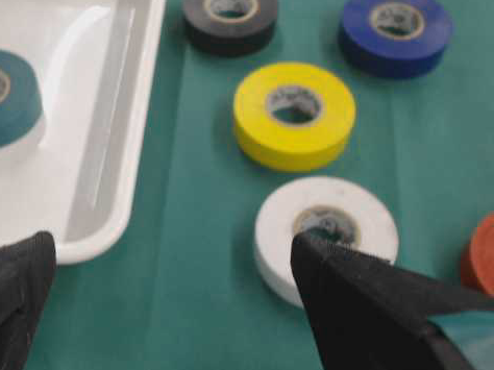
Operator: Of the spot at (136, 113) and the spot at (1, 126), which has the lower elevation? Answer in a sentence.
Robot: The spot at (1, 126) is lower.
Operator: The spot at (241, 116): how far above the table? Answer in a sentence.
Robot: Its height is 1.9cm.
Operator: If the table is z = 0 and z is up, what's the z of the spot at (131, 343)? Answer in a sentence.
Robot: It's 0.0cm up.
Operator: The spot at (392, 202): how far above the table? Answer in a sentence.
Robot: Its height is 0.0cm.
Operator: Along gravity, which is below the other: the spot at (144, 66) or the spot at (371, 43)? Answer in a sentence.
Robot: It's the spot at (371, 43).
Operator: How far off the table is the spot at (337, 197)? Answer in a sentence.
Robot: Its height is 1.9cm.
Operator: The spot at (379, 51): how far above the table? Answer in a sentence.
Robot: It's 1.9cm up.
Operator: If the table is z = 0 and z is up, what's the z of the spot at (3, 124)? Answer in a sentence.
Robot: It's 2.2cm up.
